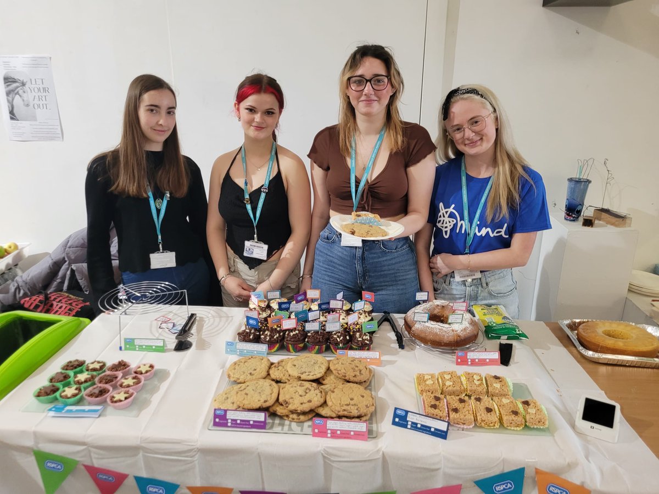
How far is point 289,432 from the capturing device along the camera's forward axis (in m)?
1.21

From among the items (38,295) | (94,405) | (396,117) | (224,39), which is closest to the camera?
(94,405)

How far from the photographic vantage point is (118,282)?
2.74 m

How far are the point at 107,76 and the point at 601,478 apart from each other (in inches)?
140

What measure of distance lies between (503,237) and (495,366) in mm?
716

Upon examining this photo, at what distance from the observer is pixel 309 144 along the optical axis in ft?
10.7

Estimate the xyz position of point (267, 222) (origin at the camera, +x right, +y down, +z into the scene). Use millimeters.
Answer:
(-317, -124, 2111)

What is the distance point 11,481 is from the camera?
1.35 m

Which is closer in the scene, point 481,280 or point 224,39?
point 481,280

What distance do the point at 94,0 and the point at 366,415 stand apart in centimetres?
325

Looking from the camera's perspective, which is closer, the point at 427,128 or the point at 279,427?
the point at 279,427

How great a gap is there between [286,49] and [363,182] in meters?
1.61

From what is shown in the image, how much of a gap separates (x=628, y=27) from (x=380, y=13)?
5.63ft

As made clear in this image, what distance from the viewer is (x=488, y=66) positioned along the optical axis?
9.80 feet

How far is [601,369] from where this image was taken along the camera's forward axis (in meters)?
1.57

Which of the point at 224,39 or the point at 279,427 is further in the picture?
the point at 224,39

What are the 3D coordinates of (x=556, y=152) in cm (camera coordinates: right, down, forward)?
(171, -71, 312)

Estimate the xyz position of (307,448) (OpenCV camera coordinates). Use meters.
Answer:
(-0.06, 0.57, 1.18)

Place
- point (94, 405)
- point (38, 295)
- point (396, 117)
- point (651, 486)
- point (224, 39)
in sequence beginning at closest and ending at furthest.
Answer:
point (651, 486) < point (94, 405) < point (396, 117) < point (38, 295) < point (224, 39)

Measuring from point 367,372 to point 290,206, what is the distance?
1.01 m

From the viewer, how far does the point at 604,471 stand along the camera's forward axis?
1.12 meters

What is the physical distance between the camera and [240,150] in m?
2.14

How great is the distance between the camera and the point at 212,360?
1.55 metres
